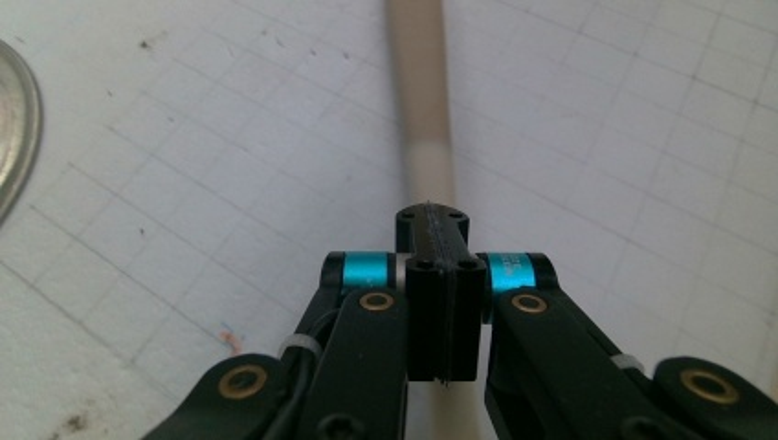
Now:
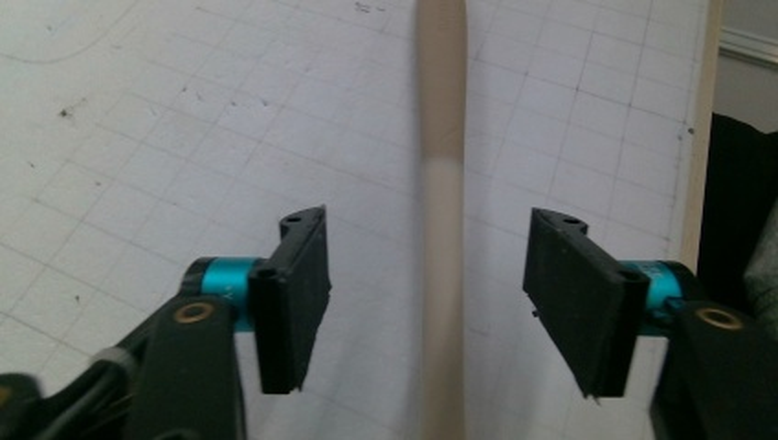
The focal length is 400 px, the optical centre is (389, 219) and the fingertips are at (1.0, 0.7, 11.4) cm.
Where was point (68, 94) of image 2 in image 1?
[150, 25]
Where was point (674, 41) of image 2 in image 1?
out of view
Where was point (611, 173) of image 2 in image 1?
[724, 175]
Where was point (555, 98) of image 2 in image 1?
[666, 84]
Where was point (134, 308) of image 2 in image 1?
[196, 250]
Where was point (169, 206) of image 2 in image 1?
[239, 150]
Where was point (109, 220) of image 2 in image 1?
[178, 158]
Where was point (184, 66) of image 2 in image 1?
[266, 9]
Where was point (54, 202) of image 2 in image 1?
[127, 133]
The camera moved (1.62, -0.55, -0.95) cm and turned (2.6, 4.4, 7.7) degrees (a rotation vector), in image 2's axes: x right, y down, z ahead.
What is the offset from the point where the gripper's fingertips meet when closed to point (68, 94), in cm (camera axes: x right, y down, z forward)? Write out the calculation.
In image 1: (150, 25)
Lens distortion: small
Corrected for the turn = (150, 25) rotated by (-2.6, -4.4, -7.7) degrees = (88, 74)
Parallax in x = 88 - 68 = 20 px
Pixels from centre = 88 - 389 = -301 px
Depth = (focal length * move right - pixels from centre * move ahead) / parallax = (400 * 1.62 - (-301) * (-0.95)) / 20 = (648 - 285.95) / 20 = 362.05 / 20 = 18.1 cm
Right of the camera ≈ -14.7 cm
Down from the camera ≈ -5.8 cm
From the fingertips = (right, down, depth) - fingertips = (-14.7, -5.8, 18.1) - (1.0, 0.7, 11.4) = (-15.7, -6.5, 6.7) cm
Would closing now pinch that exact spot? no
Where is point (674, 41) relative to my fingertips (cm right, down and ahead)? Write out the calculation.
In image 1: out of view, so can't triangulate
Depth ≈ 19.1 cm
Right of the camera ≈ 13.8 cm
Down from the camera ≈ -8.7 cm
From the fingertips = (right, down, depth) - fingertips = (13.8, -8.7, 19.1) - (1.0, 0.7, 11.4) = (12.8, -9.4, 7.7) cm
Would closing now pinch that exact spot? no
